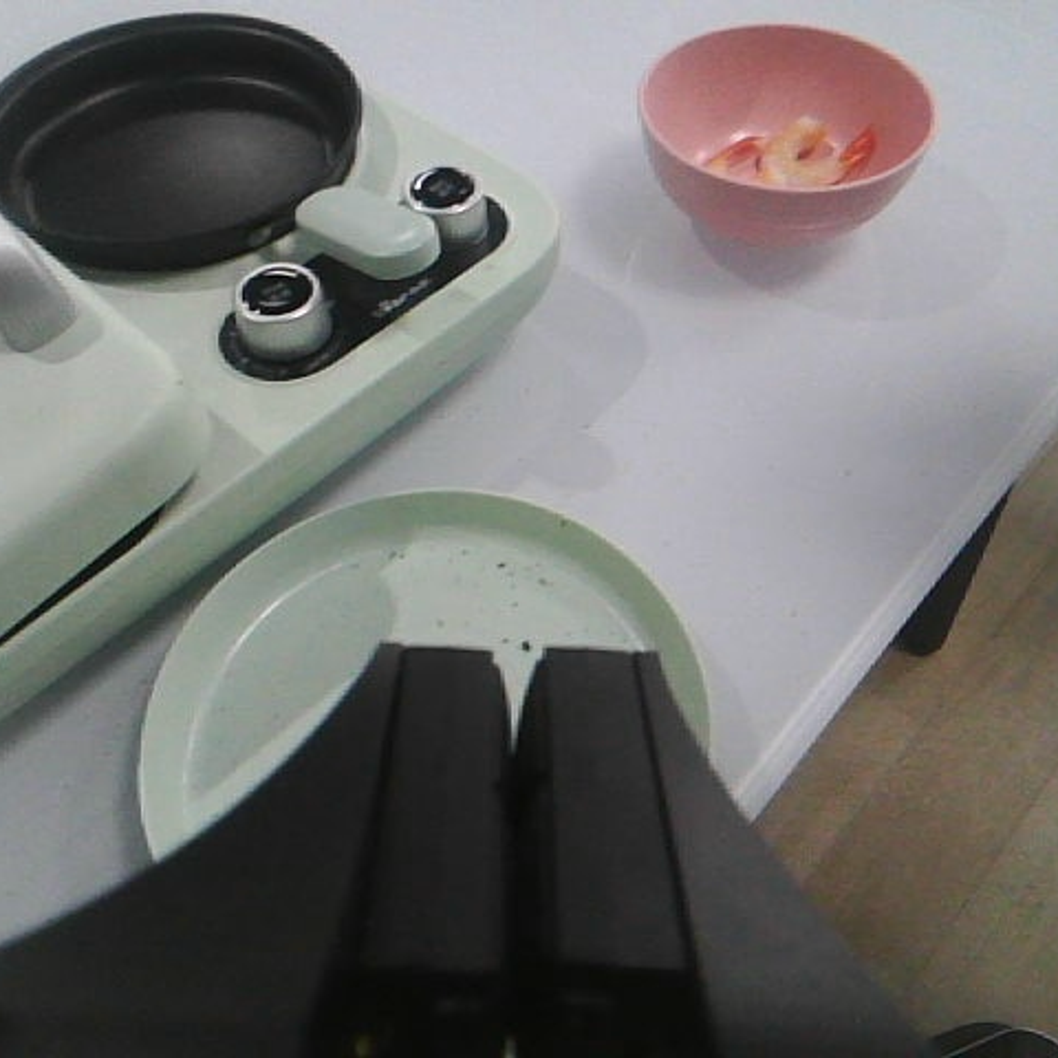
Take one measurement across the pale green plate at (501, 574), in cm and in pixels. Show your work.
Real size ≈ 17.7 cm
Edges: (150, 702), (661, 595)
Size in the image = √((661 − 150)² + (702 − 595)²) = 522 px
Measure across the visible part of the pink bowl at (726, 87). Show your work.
Real size ≈ 13.1 cm
Edges: (647, 145), (932, 121)
Size in the image = √((932 − 647)² + (145 − 121)²) = 286 px
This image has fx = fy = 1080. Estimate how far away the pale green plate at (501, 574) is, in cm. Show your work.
Distance from the camera = focal length × real size / size in the image = 1080 × 17.7 / 522 = 36.6 cm
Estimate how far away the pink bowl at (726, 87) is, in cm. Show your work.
Distance from the camera = focal length × real size / size in the image = 1080 × 13.1 / 286 = 49.5 cm
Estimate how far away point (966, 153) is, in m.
0.567
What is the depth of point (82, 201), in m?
0.467
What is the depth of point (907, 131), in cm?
50.7
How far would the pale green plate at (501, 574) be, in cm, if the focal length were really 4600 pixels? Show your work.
Distance from the camera = focal length × real size / size in the image = 4600 × 17.7 / 522 = 156.0 cm
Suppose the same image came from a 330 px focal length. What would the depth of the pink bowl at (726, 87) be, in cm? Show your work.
Distance from the camera = focal length × real size / size in the image = 330 × 13.1 / 286 = 15.1 cm
